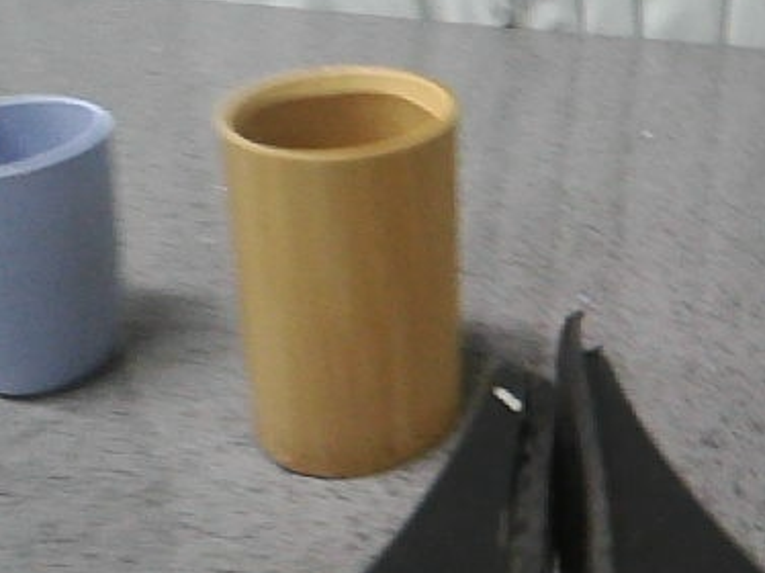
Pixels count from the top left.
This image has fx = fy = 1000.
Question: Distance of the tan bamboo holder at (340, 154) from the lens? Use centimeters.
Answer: I'd say 31.3 cm.

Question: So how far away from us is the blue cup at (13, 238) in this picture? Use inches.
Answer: It's roughly 14.5 in from the lens.

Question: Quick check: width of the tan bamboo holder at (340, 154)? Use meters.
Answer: 0.075 m or so.

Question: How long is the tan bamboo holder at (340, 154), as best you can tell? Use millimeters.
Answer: It's about 149 mm long.

